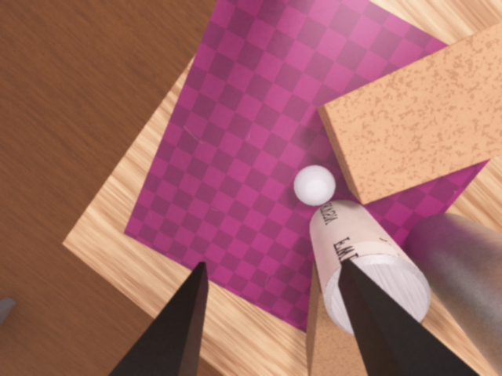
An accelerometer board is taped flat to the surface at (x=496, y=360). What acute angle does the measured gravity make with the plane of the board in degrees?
1°

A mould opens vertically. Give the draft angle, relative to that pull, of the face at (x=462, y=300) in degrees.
2°

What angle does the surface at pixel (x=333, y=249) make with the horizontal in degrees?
90°

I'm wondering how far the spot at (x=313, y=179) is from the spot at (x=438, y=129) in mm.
102 mm

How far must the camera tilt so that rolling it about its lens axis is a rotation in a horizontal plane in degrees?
17°

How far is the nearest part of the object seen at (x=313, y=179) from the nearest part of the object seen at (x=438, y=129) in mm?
12 mm

